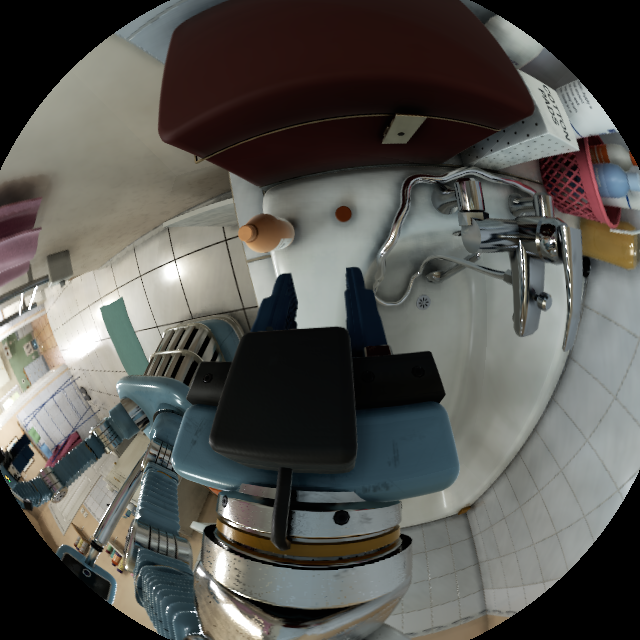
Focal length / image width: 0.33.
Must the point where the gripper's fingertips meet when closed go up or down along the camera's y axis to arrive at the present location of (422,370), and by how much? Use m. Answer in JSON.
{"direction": "down", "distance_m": 0.043}

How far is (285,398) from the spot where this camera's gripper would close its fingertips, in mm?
122

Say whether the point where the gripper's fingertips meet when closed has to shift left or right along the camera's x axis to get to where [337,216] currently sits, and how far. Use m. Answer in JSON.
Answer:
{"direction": "right", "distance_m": 0.021}

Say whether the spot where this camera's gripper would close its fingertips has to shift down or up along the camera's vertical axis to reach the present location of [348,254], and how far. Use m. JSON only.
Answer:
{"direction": "up", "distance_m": 0.060}

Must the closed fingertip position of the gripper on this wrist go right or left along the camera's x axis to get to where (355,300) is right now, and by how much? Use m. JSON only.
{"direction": "right", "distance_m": 0.019}

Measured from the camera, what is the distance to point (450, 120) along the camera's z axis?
89 millimetres

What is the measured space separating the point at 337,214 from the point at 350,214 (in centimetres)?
1.6

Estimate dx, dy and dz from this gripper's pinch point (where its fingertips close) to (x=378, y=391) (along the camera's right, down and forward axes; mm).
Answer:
(18, 48, -93)

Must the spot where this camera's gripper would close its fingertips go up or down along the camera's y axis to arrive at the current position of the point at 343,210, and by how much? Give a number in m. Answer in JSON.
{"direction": "up", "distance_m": 0.108}

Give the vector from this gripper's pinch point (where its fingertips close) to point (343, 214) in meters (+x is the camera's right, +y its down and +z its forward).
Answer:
(0.028, -0.103, 0.080)

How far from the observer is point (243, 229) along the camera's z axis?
0.155 metres

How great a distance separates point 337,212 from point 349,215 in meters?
0.015

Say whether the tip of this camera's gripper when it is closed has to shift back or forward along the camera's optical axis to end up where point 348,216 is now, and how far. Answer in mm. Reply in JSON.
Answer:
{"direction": "forward", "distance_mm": 81}

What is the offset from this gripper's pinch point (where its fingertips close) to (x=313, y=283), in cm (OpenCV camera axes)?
(-0.9, -2.4, 13.0)

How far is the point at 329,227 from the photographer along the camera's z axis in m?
0.256

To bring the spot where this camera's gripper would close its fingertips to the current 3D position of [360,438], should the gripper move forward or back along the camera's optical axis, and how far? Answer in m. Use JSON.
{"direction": "back", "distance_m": 0.104}

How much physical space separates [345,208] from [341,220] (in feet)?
0.053

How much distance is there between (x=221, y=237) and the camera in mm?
816

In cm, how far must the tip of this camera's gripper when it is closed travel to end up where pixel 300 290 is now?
13.9

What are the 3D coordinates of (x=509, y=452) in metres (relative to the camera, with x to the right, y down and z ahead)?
(0.700, 0.489, 0.450)
